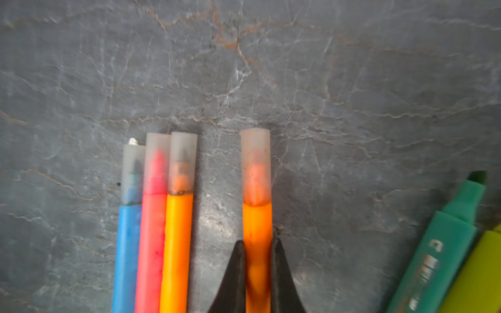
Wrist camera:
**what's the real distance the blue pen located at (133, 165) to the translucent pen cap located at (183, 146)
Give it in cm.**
The segment joining the blue pen located at (133, 165) and the translucent pen cap located at (183, 146) has a length of 3.6 cm.

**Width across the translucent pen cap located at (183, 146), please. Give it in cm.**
A gripper closing on the translucent pen cap located at (183, 146) needs an opening of about 1.5 cm.

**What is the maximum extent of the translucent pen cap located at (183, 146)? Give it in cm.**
A ruler laid along the translucent pen cap located at (183, 146) would read about 3.5 cm.

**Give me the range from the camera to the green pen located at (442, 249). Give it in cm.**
From the lens, the green pen located at (442, 249) is about 9.0 cm away.

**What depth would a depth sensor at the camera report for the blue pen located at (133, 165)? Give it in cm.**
The depth of the blue pen located at (133, 165) is 11.1 cm.

